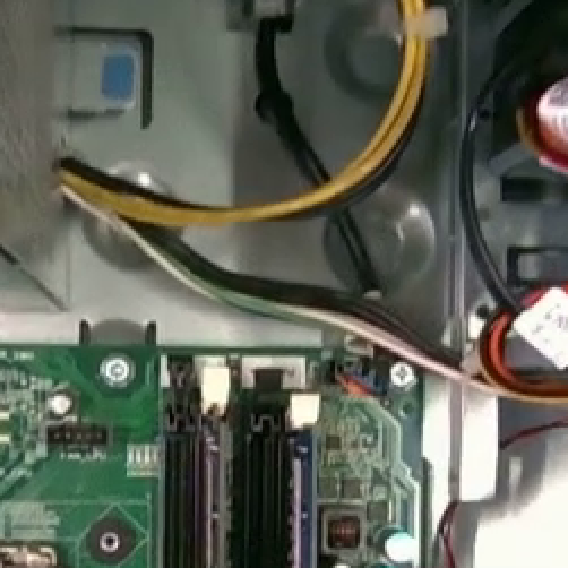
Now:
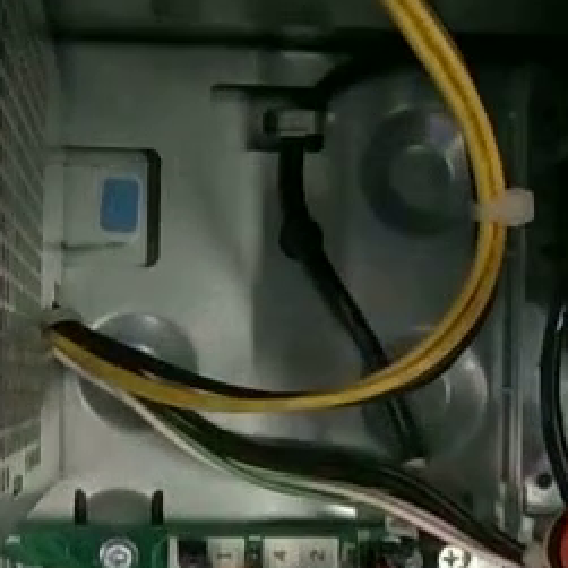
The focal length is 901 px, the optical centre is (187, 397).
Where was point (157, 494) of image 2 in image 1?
[150, 324]
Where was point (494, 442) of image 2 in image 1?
[442, 283]
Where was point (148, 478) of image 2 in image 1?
[143, 311]
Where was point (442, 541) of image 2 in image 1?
[392, 355]
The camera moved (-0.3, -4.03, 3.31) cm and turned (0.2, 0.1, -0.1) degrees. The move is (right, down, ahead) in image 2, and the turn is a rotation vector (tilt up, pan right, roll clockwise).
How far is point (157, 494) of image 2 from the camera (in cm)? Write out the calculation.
Same point in image 1: (150, 324)
Lens distortion: small
Without the rotation = (150, 324) rotated by (-0.2, -0.1, 0.1) degrees = (149, 327)
Shift in y = 327 - 494 = -167 px
Pixels from centre = 327 - 397 = -70 px
Depth = (focal length · move down - pixels from centre · move ahead) / shift = (901 · (-4.03) - (-70) · 3.31) / (-167) = (-3631.03 - (-231.7)) / (-167) = -3399.33 / (-167) = 20.4 cm
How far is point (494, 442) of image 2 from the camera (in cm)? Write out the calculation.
Same point in image 1: (442, 283)
Lens distortion: small
Without the rotation = (442, 283) rotated by (-0.2, -0.1, 0.1) degrees = (440, 287)
Shift in y = 287 - 442 = -155 px
Pixels from centre = 287 - 397 = -110 px
Depth = (focal length · move down - pixels from centre · move ahead) / shift = (901 · (-4.03) - (-110) · 3.31) / (-155) = (-3631.03 - (-364.1)) / (-155) = -3266.93 / (-155) = 21.1 cm
